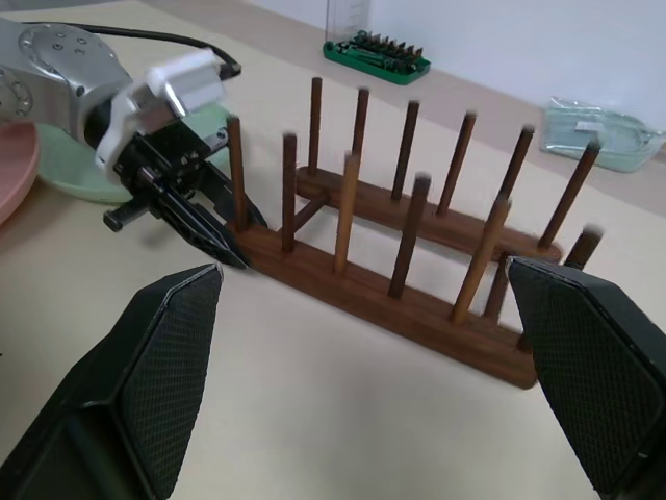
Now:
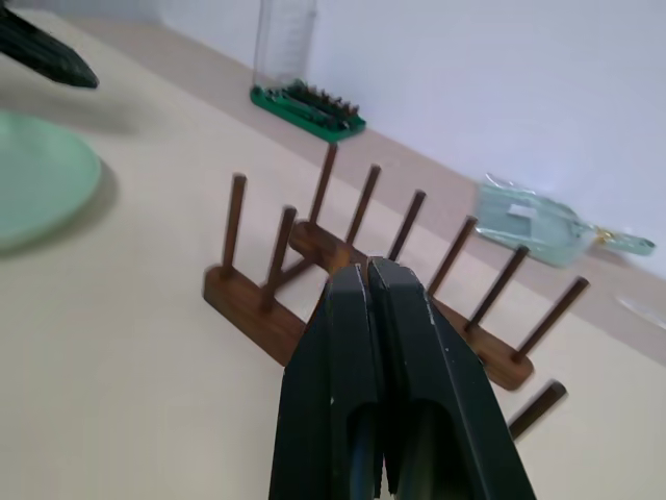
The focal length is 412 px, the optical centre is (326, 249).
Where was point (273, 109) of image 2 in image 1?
[344, 61]
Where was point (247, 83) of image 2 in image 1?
[320, 42]
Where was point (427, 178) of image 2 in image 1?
[492, 107]
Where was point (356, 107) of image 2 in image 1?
[420, 49]
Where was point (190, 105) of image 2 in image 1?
[277, 66]
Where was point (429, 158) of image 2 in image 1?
[493, 89]
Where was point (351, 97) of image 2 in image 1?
[414, 42]
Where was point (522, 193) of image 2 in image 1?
[588, 110]
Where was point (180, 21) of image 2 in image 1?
out of view
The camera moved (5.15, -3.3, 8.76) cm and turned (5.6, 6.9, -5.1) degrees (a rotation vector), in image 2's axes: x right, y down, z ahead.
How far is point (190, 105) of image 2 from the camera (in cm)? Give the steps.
In image 1: (277, 66)
Lens distortion: small
Without the rotation = (277, 66) rotated by (-5.6, -6.9, 5.1) degrees = (243, 104)
Parallax in x = 243 - 190 = 53 px
Pixels from centre = 243 - 326 = -83 px
Depth = (focal length · move right - pixels from centre · move ahead) / parallax = (412 · 5.15 - (-83) · 8.76) / 53 = (2121.8 - (-727.08)) / 53 = 2848.88 / 53 = 53.8 cm
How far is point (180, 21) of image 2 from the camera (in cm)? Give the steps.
In image 1: out of view, so can't triangulate
Estimated depth ≈ 77.5 cm
